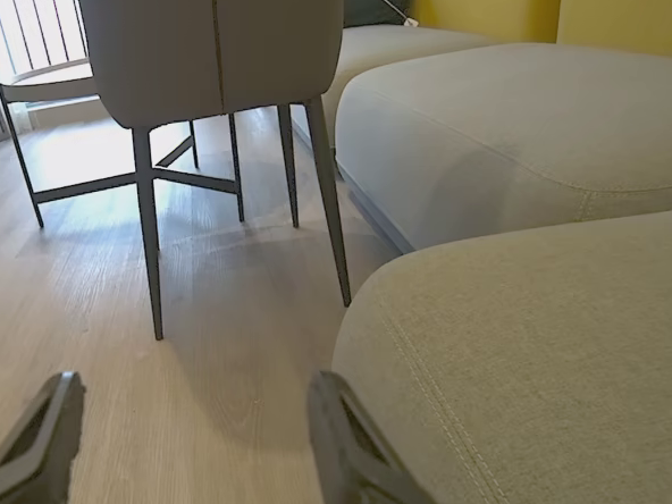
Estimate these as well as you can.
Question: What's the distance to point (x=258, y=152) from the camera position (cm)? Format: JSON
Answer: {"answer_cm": 224.7}

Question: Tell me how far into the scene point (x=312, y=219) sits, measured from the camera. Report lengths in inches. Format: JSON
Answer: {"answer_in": 62.0}

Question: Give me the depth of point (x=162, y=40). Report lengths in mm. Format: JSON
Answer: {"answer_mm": 853}

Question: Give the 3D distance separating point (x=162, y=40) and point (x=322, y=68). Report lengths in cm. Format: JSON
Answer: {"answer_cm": 27.7}

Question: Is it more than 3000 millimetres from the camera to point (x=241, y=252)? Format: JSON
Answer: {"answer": false}

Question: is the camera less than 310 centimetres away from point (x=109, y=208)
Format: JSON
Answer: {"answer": true}

